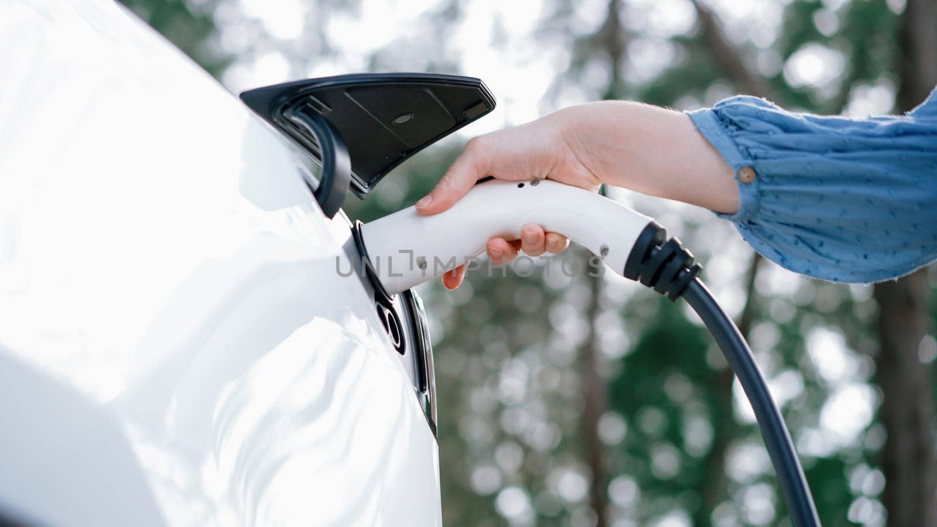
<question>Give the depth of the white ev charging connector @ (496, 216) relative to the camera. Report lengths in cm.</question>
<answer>100.6 centimeters</answer>
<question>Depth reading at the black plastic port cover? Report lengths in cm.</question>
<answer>90.7 centimeters</answer>
